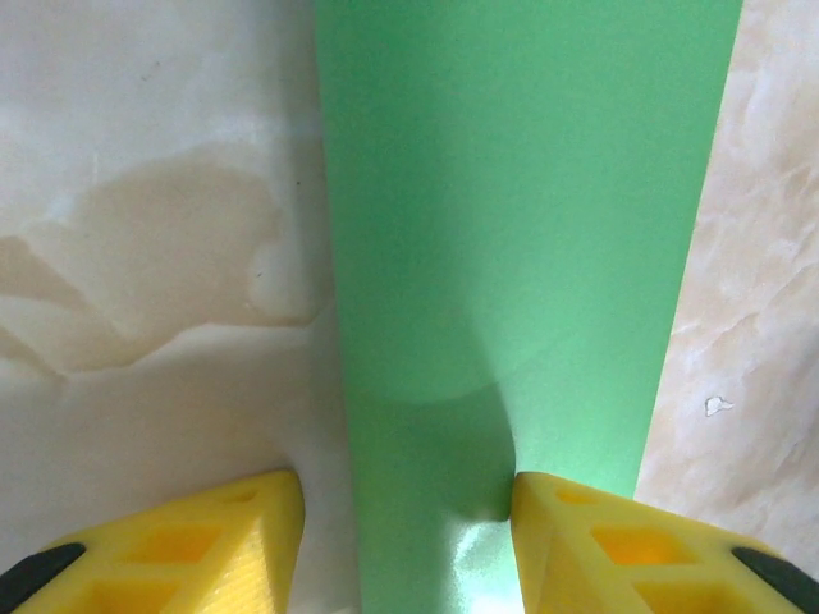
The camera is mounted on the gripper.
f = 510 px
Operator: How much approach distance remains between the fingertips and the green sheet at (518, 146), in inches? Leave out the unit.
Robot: 0.6
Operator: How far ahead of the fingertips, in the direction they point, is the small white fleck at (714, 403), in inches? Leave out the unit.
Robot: 2.2
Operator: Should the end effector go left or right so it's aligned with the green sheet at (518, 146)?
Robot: right
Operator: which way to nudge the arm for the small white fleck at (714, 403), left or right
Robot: right
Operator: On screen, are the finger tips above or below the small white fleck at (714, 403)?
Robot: below
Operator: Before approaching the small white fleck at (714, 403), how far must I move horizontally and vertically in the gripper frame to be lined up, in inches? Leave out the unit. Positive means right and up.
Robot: [3.7, -0.8]
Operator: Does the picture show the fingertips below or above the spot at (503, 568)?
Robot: above
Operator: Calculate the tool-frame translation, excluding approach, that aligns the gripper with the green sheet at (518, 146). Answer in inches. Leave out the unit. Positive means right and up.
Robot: [0.7, 2.4]
